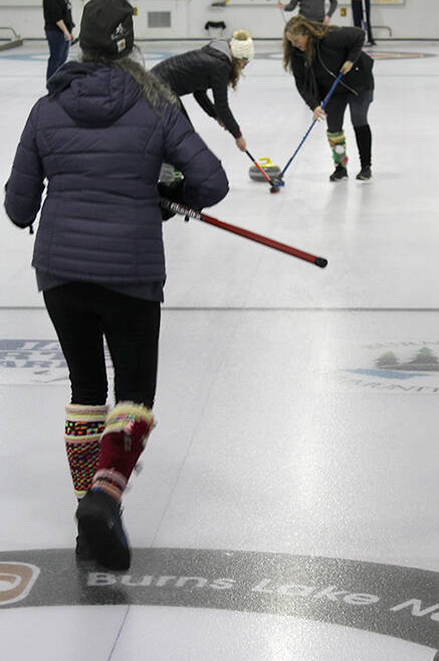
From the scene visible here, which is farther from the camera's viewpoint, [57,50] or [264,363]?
[57,50]

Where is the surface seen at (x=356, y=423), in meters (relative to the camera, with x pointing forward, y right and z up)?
(4.89, 0.47, -0.32)

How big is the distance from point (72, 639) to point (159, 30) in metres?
25.7

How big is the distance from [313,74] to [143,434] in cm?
650

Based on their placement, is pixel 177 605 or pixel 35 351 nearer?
pixel 177 605

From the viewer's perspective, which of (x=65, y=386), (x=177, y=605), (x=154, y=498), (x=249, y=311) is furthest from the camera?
(x=249, y=311)

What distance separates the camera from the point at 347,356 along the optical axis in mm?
5786

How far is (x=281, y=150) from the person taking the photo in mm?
12176

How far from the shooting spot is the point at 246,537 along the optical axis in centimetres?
384

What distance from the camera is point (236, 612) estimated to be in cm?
335

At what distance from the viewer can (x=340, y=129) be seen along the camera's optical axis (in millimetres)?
10300

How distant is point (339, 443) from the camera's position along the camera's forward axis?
467 centimetres

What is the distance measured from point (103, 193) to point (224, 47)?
5.41m

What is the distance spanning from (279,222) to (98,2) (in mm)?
5222

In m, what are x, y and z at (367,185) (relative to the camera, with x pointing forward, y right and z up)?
(10.39, 1.09, 1.07)

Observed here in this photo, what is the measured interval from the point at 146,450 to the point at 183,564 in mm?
976

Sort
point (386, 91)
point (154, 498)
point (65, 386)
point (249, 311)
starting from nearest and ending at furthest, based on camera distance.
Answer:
point (154, 498)
point (65, 386)
point (249, 311)
point (386, 91)

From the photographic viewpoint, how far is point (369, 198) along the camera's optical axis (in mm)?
9805

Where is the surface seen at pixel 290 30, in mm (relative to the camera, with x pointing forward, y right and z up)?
(9414, 481, 2017)

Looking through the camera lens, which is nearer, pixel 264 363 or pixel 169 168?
pixel 169 168

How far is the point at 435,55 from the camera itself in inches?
954

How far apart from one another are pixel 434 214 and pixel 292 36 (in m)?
1.55

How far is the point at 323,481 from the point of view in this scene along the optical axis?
430 centimetres
